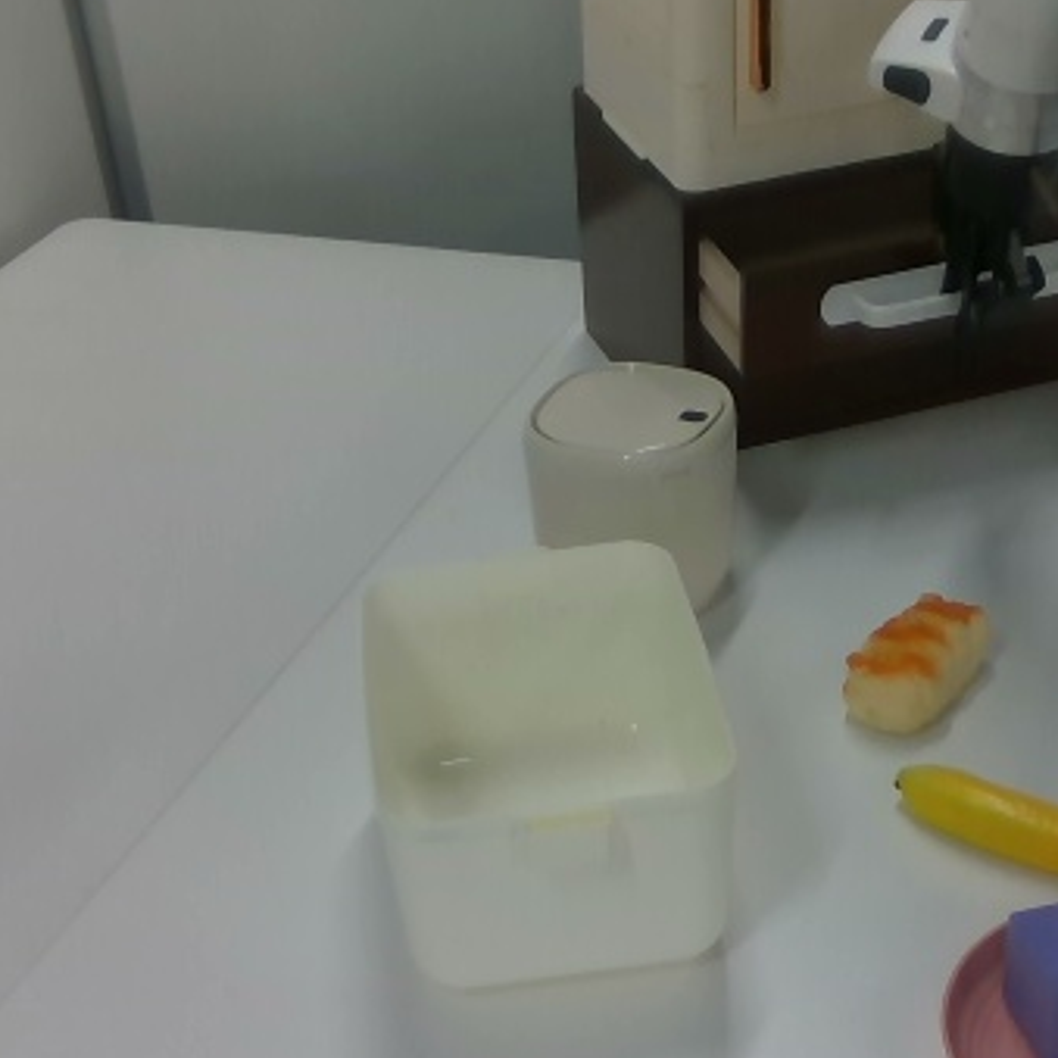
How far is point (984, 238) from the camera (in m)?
1.212
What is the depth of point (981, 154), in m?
1.142
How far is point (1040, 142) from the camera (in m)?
1.118
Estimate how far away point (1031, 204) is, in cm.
117.4
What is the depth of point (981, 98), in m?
1.102
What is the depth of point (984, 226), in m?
1.207
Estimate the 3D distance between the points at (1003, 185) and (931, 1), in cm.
11.9
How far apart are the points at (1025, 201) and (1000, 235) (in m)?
0.029
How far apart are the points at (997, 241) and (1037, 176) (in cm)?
5.3
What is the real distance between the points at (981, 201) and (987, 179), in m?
0.018
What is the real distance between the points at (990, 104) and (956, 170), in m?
0.069
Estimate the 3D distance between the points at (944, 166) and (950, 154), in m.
0.014
